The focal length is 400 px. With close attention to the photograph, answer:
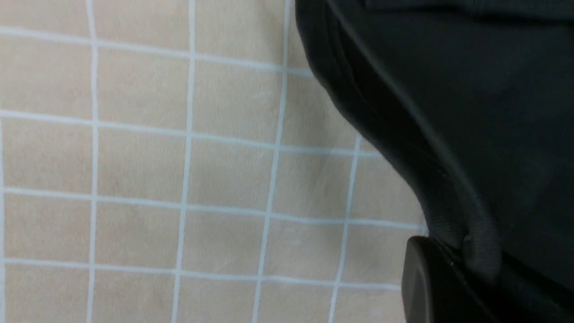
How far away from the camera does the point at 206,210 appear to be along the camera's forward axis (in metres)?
0.24

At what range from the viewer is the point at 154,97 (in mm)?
219

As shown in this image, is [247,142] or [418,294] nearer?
[418,294]

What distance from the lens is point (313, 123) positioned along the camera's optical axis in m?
0.23

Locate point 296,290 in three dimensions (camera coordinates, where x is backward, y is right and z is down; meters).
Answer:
(-0.255, 0.005, 0.078)

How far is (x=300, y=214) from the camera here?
24.5 centimetres

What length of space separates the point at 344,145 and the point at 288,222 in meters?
0.06

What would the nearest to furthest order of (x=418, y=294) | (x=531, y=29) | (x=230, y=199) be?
(x=418, y=294) → (x=531, y=29) → (x=230, y=199)

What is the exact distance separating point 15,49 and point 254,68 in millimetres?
122

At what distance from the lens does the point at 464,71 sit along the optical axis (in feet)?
0.63

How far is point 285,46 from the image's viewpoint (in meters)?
0.22

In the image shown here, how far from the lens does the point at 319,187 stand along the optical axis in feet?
0.80

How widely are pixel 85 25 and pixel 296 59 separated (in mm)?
110

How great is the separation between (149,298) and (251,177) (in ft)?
0.32

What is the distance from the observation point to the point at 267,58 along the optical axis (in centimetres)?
22.2

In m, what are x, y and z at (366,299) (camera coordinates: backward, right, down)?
(-0.261, 0.050, 0.086)

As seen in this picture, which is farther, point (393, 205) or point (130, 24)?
point (393, 205)

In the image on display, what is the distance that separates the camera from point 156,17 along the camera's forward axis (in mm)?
210

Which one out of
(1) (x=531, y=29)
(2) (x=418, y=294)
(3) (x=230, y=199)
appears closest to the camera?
(2) (x=418, y=294)

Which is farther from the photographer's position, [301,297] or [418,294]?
[301,297]

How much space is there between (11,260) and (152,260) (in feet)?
0.25

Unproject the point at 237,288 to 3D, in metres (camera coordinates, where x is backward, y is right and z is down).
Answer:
(-0.251, -0.031, 0.075)

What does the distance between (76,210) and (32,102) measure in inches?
2.43
